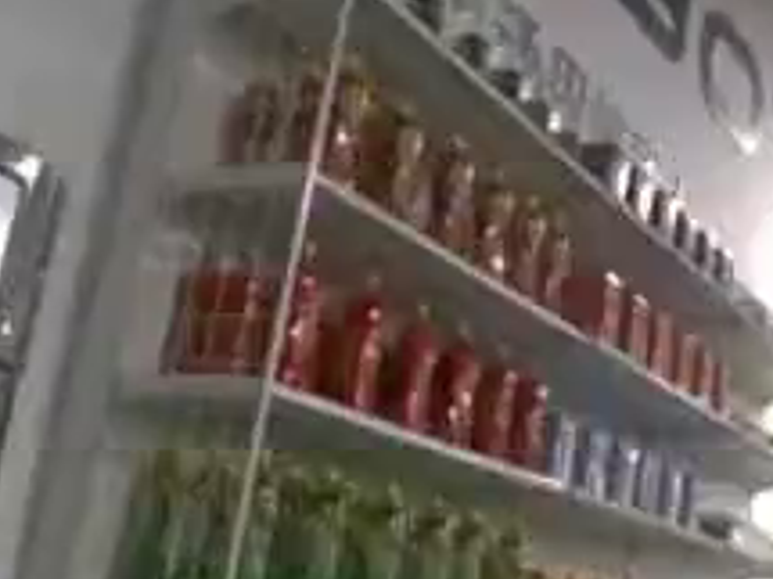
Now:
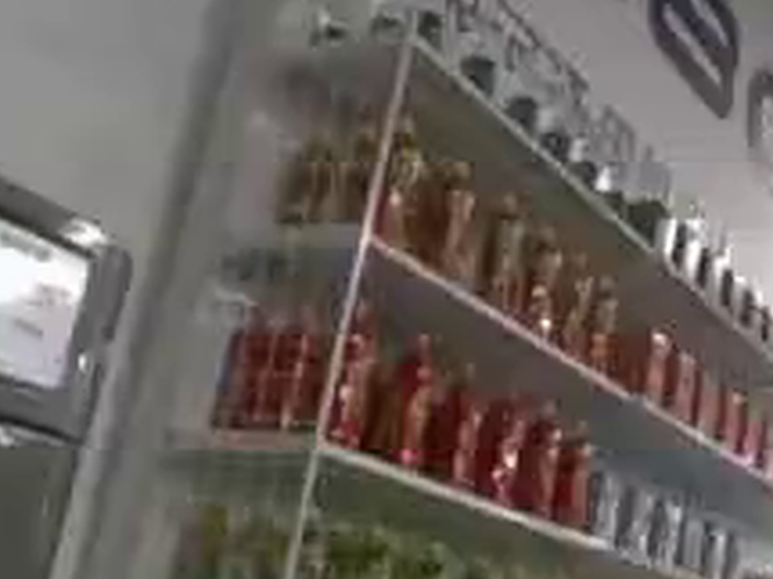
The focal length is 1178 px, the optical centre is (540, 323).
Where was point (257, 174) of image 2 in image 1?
[201, 114]
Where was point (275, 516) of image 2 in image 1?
[227, 458]
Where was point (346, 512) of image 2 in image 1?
[300, 455]
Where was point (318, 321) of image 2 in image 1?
[266, 263]
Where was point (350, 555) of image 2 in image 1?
[304, 497]
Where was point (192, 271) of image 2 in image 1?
[137, 212]
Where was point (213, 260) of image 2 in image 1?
[158, 202]
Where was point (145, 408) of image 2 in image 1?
[92, 351]
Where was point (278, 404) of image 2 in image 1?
[227, 347]
